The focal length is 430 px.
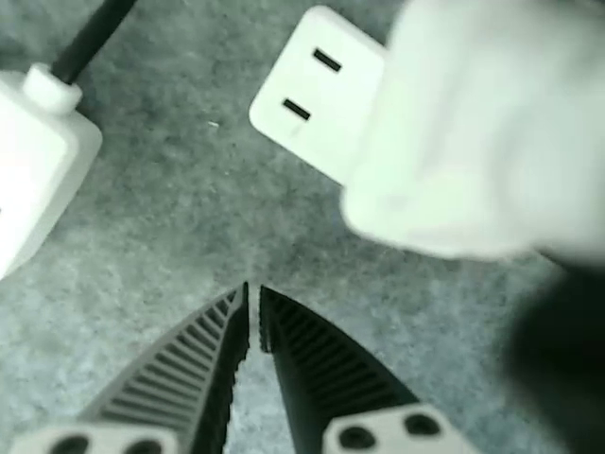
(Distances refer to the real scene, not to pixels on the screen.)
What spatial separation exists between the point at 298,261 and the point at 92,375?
0.082 meters

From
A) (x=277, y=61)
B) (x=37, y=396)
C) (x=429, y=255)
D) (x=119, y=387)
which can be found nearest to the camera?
(x=119, y=387)

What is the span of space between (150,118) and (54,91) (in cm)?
2.4

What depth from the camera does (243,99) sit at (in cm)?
11.5

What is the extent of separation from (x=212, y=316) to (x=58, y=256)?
59mm

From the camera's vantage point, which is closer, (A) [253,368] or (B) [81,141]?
(B) [81,141]

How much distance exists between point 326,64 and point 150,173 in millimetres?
58

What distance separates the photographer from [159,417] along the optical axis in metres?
0.076

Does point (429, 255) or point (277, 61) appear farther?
point (429, 255)

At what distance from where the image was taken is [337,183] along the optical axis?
12.2 cm

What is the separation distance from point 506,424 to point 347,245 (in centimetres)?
8.4

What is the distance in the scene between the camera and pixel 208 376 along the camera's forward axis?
87 mm

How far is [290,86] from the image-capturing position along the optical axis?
105 mm

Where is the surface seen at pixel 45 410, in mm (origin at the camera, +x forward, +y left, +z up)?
(150, 90, -64)

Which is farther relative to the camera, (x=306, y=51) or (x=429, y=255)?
(x=429, y=255)

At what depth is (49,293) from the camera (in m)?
0.136

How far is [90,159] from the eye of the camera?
119 mm

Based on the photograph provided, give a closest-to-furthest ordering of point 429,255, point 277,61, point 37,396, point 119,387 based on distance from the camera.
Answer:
point 119,387 < point 277,61 < point 429,255 < point 37,396

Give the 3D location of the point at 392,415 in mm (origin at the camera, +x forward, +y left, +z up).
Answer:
(73, -16, -32)

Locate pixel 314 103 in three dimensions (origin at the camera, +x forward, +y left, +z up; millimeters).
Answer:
(106, -3, 31)

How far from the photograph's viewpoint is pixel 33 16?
0.361 ft

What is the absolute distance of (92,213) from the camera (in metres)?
0.127

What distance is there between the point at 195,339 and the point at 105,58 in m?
0.077
